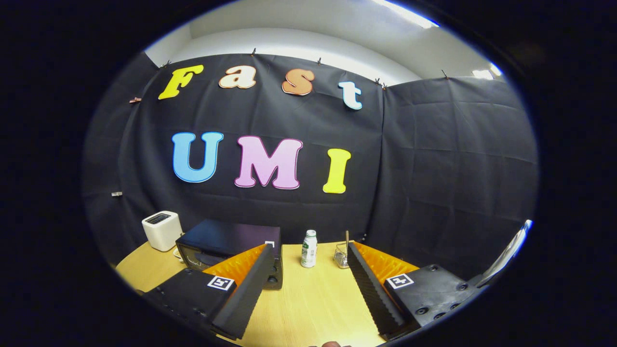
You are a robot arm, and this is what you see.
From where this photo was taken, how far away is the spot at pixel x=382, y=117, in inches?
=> Depth: 47.8 inches.
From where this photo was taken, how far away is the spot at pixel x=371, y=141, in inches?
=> Depth: 46.0 inches.
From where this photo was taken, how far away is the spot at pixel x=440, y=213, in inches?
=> Depth: 27.9 inches.
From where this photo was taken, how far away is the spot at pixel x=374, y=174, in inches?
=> Depth: 46.4 inches.
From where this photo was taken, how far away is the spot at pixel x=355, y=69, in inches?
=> Depth: 46.8 inches.
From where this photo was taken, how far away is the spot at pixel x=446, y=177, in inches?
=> Depth: 27.9 inches.
